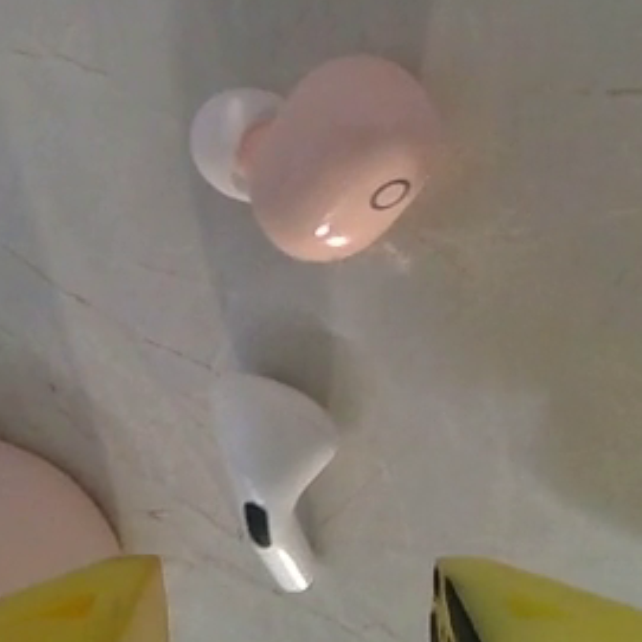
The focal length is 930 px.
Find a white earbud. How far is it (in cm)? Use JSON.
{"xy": [275, 434], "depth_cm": 11.0}
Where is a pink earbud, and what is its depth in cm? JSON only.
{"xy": [328, 157], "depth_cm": 8.6}
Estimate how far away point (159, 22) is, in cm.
10.6
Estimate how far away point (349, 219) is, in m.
0.089
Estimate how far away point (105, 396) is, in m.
0.137
